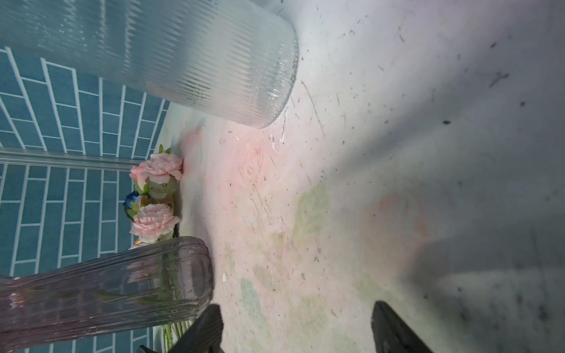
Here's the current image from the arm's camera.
nearer of pixel (58,340) and pixel (465,152) = pixel (465,152)
deeper object, pixel (544,89) vs pixel (326,313) = pixel (326,313)
pixel (436,129) camera distance = 9.7 centimeters
